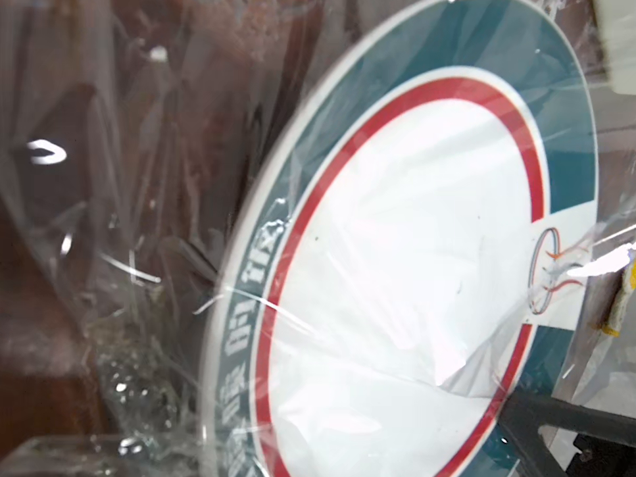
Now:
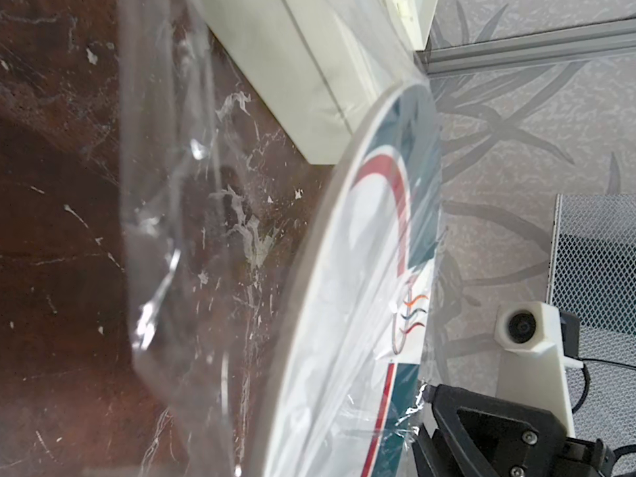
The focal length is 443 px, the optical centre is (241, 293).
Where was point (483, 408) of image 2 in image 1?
moved
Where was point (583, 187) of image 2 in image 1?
out of view
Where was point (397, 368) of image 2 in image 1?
moved
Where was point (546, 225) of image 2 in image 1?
out of view
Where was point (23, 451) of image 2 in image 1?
out of view
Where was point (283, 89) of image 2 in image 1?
out of view
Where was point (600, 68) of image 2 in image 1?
out of view
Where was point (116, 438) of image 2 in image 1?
out of view
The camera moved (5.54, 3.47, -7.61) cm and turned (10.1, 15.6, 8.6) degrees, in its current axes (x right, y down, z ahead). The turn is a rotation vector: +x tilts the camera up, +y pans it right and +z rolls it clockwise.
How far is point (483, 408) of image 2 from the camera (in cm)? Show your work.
Match in image 1: it moved, so can't triangulate
Estimated depth ~ 24.8 cm
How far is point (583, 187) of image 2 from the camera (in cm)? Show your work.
Match in image 1: out of view, so can't triangulate
Estimated depth ~ 68.0 cm
